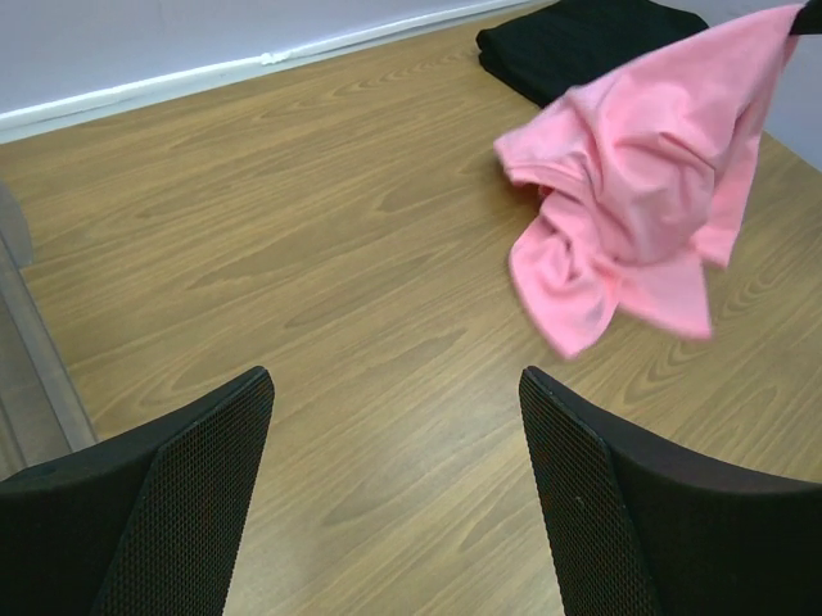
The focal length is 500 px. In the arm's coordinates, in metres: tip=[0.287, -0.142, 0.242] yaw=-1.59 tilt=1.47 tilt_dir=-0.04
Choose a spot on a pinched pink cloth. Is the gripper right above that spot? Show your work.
Pinched pink cloth: at (640, 159)
Going straight down, the gripper lands at: (358, 524)
Gap right in the image ≈ 0.228 m
Gap up in the image ≈ 0.286 m
Image right, in the arm's axes = (cos(yaw), sin(yaw)) = (cos(-1.59), sin(-1.59)) = (-0.019, -1.000)
Image up, in the arm's axes = (-sin(yaw), cos(yaw)) = (1.000, -0.019)
Move = gap right × image right + gap up × image up = 0.228 × (-0.019, -1.000) + 0.286 × (1.000, -0.019) = (0.282, -0.233) m
Target = tip + move = (0.287, -0.142) + (0.282, -0.233) = (0.569, -0.375) m
Distance to move = √(0.282² + (-0.233)²) = 0.366 m
Lined up (within 0.02 m)? 0.366 ≥ 0.02, so no
